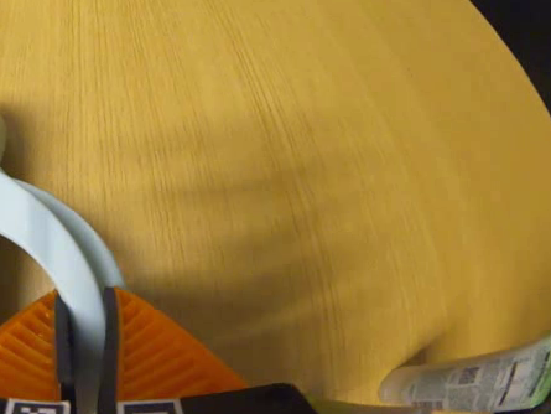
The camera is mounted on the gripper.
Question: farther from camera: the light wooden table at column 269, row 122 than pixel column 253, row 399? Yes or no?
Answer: yes

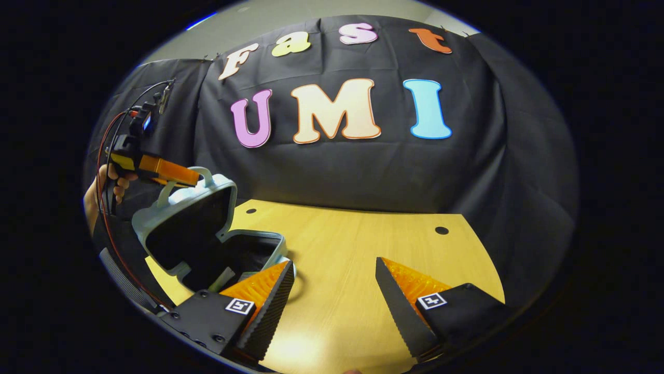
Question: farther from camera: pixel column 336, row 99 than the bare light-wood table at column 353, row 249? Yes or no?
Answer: yes

